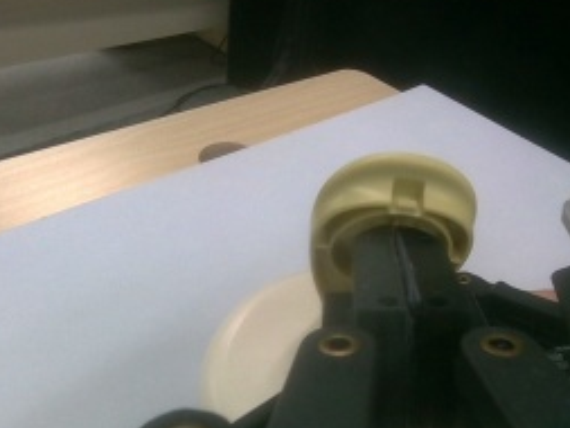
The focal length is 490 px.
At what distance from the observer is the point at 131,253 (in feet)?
0.986

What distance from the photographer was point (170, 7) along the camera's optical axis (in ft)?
5.084

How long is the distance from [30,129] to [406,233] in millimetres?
1630

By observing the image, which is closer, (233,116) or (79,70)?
(233,116)

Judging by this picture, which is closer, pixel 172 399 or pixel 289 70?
pixel 172 399

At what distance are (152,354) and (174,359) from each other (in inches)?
0.45

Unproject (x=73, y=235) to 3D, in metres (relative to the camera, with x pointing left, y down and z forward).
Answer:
(0.125, 0.013, 0.308)

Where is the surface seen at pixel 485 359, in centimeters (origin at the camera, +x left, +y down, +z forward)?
(-2.8, 2.0, 6.4)

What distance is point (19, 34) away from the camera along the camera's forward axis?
4.396ft

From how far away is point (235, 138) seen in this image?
449 millimetres

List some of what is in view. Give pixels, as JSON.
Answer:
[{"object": "yellowish ring-shaped handle", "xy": [397, 219]}]

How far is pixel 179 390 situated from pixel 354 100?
0.382 metres

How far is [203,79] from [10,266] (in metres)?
1.665

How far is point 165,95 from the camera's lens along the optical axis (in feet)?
5.727

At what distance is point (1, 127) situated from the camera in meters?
1.514

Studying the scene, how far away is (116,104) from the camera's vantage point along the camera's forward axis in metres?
1.670

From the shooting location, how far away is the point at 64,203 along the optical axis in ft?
1.191

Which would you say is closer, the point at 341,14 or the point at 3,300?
the point at 3,300
